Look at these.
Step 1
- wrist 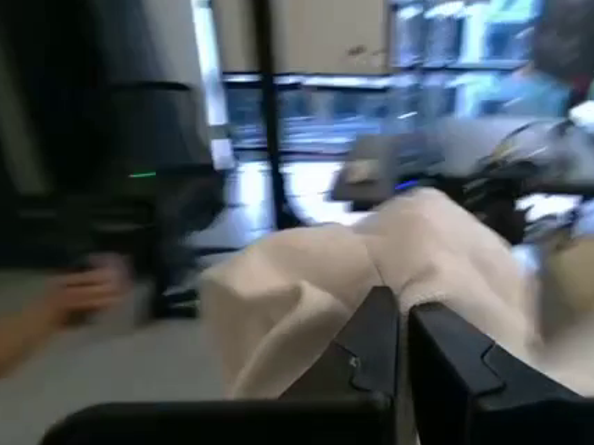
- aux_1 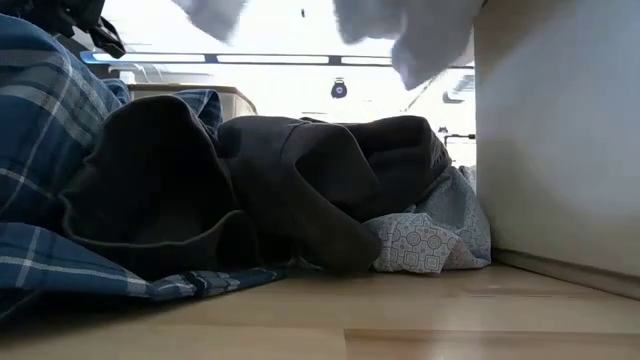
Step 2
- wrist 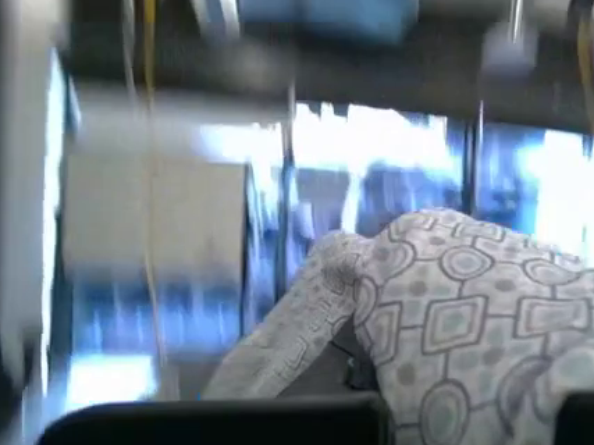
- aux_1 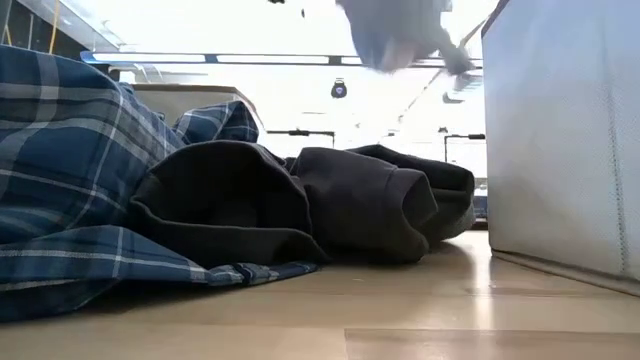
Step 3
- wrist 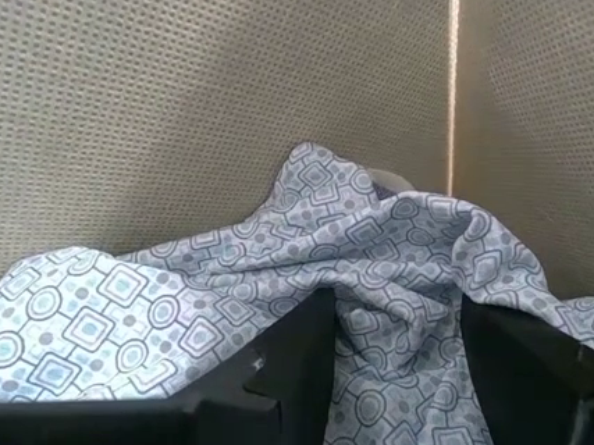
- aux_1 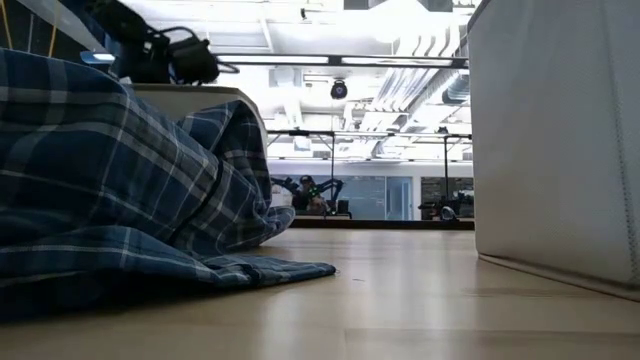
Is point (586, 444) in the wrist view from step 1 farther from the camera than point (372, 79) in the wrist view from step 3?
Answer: No.
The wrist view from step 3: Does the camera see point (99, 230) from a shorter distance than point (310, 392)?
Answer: No.
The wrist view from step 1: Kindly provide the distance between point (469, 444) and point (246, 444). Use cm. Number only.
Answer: 3.5
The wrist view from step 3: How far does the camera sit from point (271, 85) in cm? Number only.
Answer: 14.3
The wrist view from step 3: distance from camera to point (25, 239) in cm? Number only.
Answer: 13.7
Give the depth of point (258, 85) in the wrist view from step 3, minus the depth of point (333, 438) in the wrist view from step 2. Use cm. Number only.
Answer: 10.5
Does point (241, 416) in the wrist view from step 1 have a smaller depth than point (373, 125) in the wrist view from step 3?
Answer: Yes.
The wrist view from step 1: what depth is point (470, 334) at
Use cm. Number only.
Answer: 7.5
